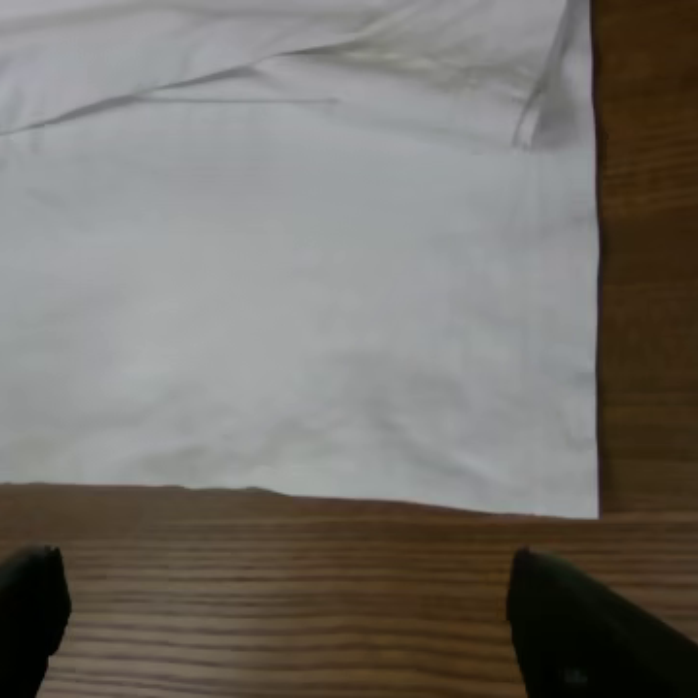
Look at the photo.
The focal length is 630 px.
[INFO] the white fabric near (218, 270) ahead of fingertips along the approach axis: 8.5 inches.
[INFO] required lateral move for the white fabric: Left.
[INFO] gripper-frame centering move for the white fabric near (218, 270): Left 1.3 inches / down 0.8 inches.
